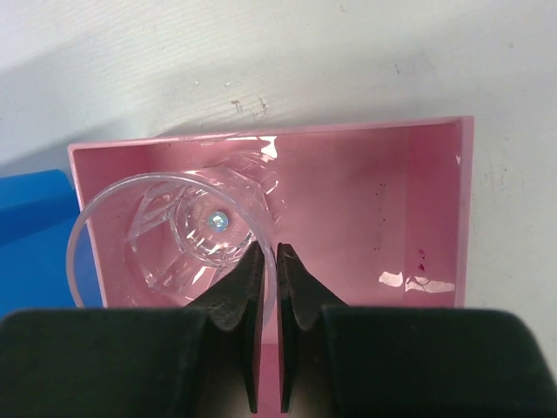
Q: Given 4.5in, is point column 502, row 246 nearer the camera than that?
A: No
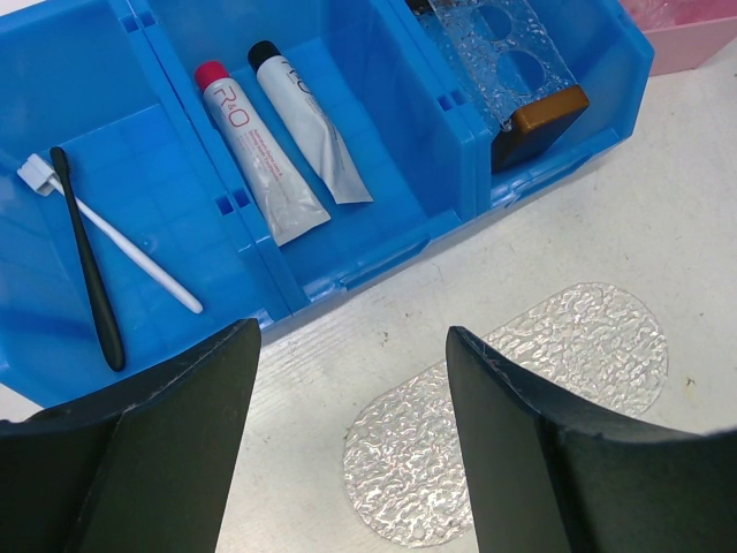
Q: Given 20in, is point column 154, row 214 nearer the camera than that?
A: Yes
